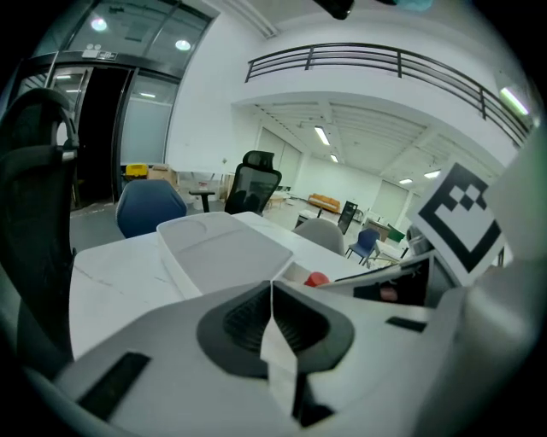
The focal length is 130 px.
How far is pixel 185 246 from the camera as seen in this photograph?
20.3 cm

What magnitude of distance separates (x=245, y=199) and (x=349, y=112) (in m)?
2.618

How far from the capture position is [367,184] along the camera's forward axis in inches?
177.03

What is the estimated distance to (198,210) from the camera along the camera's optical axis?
2388 millimetres

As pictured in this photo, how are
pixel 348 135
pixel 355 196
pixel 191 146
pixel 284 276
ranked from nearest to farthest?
pixel 284 276, pixel 191 146, pixel 348 135, pixel 355 196

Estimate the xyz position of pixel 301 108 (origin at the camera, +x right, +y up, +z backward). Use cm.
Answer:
(65.2, 244.8, -231.3)

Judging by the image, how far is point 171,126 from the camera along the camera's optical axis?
1663 mm

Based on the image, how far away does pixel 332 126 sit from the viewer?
8.498 ft

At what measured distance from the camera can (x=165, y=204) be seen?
0.672 m

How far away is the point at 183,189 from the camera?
207.4cm

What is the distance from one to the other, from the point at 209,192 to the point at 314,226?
3.007ft

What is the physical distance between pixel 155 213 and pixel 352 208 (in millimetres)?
4205

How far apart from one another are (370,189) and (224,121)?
219.84 inches

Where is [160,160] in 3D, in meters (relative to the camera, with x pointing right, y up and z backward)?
(-2.174, 1.134, -1.926)

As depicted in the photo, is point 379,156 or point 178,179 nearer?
point 178,179

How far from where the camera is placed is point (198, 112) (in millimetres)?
1864

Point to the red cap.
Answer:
(316, 279)

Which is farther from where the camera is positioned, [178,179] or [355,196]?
[355,196]
